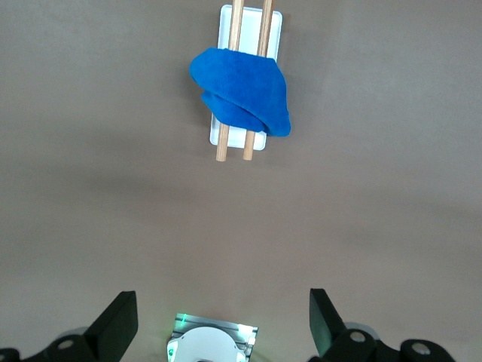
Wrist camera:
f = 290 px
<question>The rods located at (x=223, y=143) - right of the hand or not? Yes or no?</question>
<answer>No.</answer>
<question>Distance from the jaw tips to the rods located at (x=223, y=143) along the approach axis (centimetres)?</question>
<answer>27.6</answer>
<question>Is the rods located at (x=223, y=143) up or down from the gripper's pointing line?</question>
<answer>up</answer>
